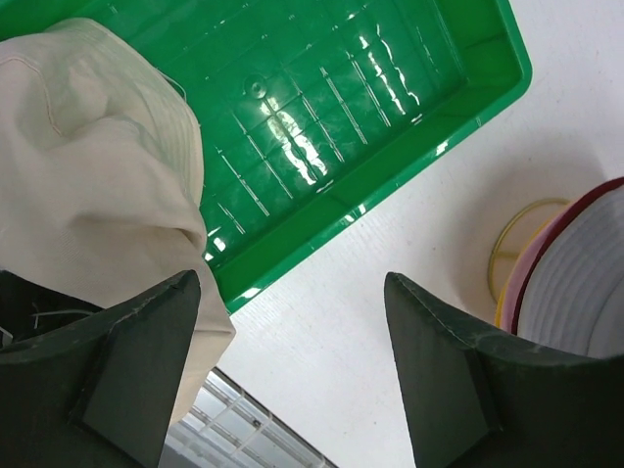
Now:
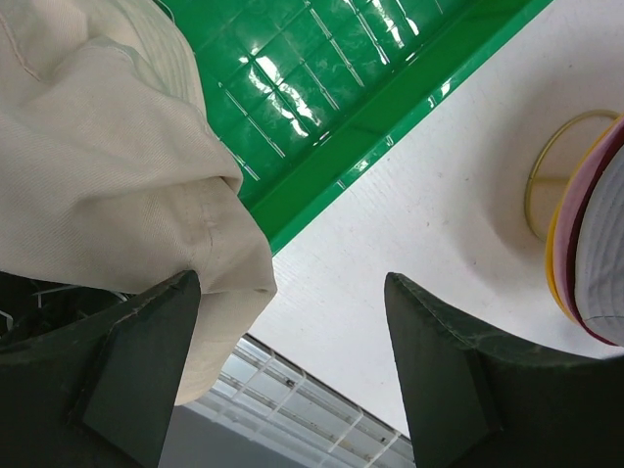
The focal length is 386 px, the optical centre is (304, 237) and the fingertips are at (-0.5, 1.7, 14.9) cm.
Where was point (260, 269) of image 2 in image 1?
[220, 317]
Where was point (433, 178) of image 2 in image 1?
[402, 245]
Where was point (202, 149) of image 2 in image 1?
[176, 204]
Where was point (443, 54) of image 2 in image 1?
[413, 142]
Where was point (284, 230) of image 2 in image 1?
[262, 279]
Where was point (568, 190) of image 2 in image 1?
[518, 261]
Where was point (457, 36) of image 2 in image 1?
[425, 129]
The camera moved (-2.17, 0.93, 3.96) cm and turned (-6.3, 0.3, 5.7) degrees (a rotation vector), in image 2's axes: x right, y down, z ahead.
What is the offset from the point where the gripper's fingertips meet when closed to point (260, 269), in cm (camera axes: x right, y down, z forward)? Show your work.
In image 1: (220, 317)
Lens distortion: small
With the camera's turn undone = (220, 317) rotated by (6.3, -0.3, -5.7) degrees = (226, 282)
Shift in x = 226 − 260 = -34 px
Pixels from centre = 226 − 304 = -78 px
Depth = (focal length × move right − pixels from centre × move ahead) ÷ shift = (386 × (-2.17) − (-78) × 3.96) ÷ (-34) = (-837.62 − (-308.88)) ÷ (-34) = -528.74 ÷ (-34) = 15.6 cm
Right of the camera = (x − centre x) × depth ÷ focal length = (260 − 304) × 15.6 ÷ 386 = -1.8 cm
Down from the camera = (y − centre y) × depth ÷ focal length = (269 − 237) × 15.6 ÷ 386 = 1.3 cm
Offset = (right, down, depth) − fingertips = (-1.8, 1.3, 15.6) − (-0.5, 1.7, 14.9) = (-1.3, -0.4, 0.7) cm
Would the fingertips close on that exact spot? maybe
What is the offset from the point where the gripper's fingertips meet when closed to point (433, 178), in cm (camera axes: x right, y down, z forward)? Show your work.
In image 1: (402, 245)
Lens distortion: small
With the camera's turn undone = (402, 245) rotated by (6.3, -0.3, -5.7) degrees = (399, 193)
Shift in x = 399 − 433 = -34 px
Pixels from centre = 399 − 304 = 95 px
Depth = (focal length × move right − pixels from centre × move ahead) ÷ shift = (386 × (-2.17) − 95 × 3.96) ÷ (-34) = (-837.62 − 376.2) ÷ (-34) = -1213.82 ÷ (-34) = 35.7 cm
Right of the camera = (x − centre x) × depth ÷ focal length = (433 − 304) × 35.7 ÷ 386 = 11.9 cm
Down from the camera = (y − centre y) × depth ÷ focal length = (178 − 237) × 35.7 ÷ 386 = -5.5 cm
Offset = (right, down, depth) − fingertips = (11.9, -5.5, 35.7) − (-0.5, 1.7, 14.9) = (12.4, -7.2, 20.8) cm
Would the fingertips close on that exact spot? no
